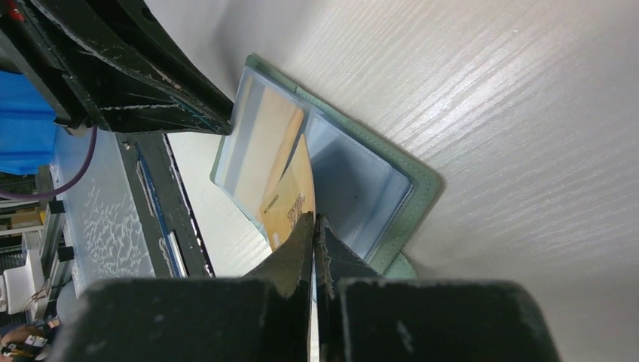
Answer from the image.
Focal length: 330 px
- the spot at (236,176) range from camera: 23.2 cm.
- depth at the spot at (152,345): 3.0 cm.
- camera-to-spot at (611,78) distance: 10.3 cm.
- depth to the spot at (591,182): 10.8 cm.
